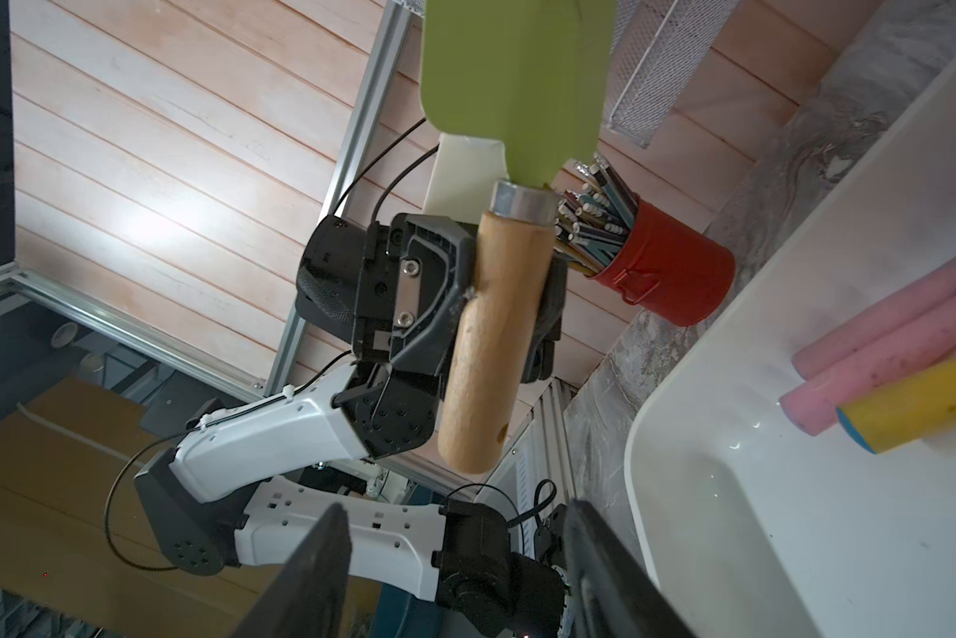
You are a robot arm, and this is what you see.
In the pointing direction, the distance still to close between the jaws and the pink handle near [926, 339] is 11 cm.
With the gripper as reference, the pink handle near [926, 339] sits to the right.
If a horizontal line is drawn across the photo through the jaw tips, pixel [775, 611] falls below it.
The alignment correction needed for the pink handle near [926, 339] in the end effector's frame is 24 cm to the right and 2 cm down.
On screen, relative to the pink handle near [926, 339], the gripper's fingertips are lower.
